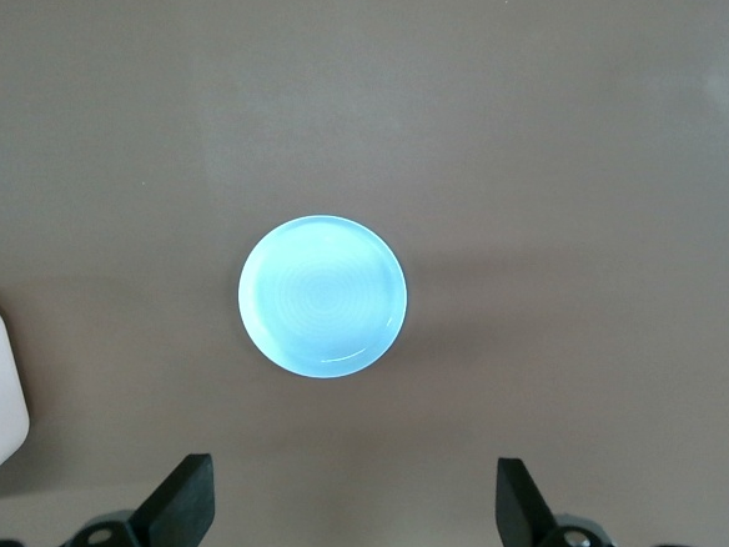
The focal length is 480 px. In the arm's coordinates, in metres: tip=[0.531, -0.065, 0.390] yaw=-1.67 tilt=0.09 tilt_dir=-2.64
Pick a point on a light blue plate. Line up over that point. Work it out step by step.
Light blue plate: pixel (322, 291)
Going straight down, the gripper lands at: (360, 280)
Error right in the image ≈ -0.044 m
Error up in the image ≈ -0.011 m
Image right, in the arm's axes = (cos(yaw), sin(yaw)) = (cos(-1.67), sin(-1.67)) = (-0.099, -0.995)
Image up, in the arm's axes = (-sin(yaw), cos(yaw)) = (0.995, -0.099)
Move = error right × image right + error up × image up = -0.044 × (-0.099, -0.995) + (-0.011) × (0.995, -0.099) = (-0.007, 0.045) m
Target = tip + move = (0.531, -0.065) + (-0.007, 0.045) = (0.524, -0.020) m
Length of the move = √((-0.007)² + 0.045²) = 0.046 m
Lined up before the move (within 0.02 m)? 0.046 ≥ 0.02, so no
